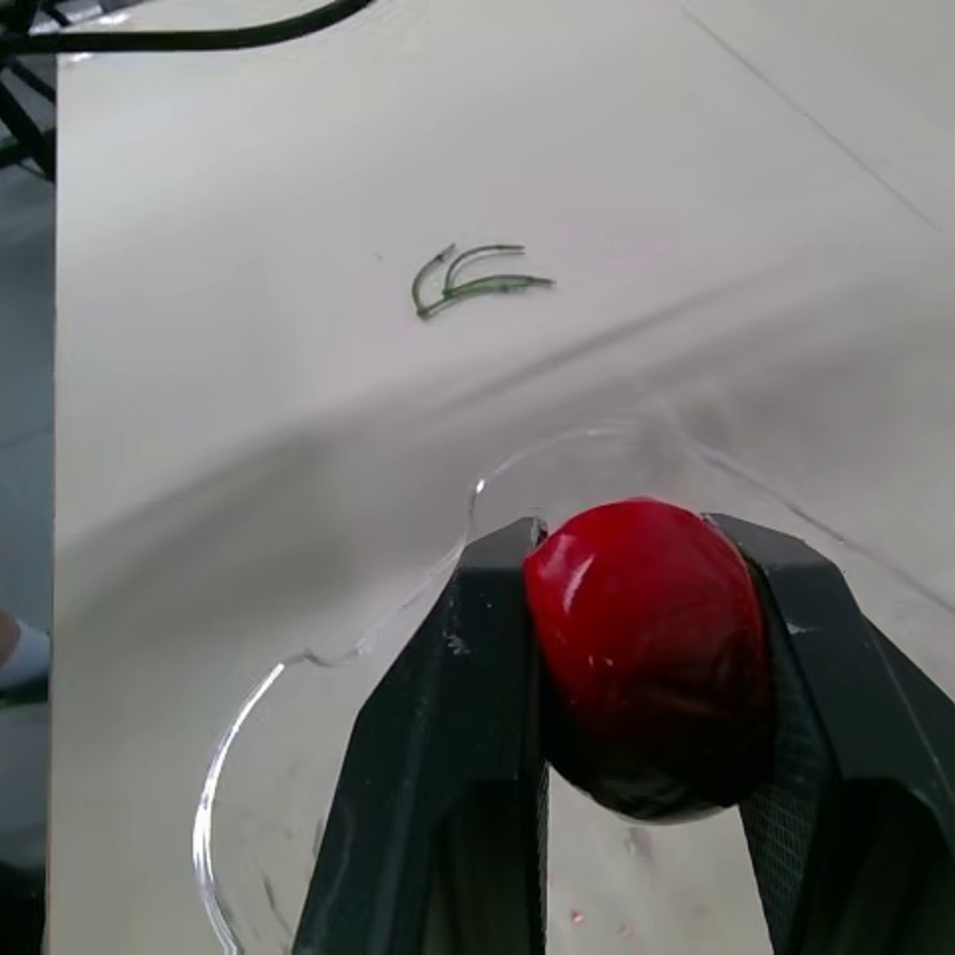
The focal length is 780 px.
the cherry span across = 0.8 inches
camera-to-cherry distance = 2.7 inches
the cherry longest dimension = 1.2 inches
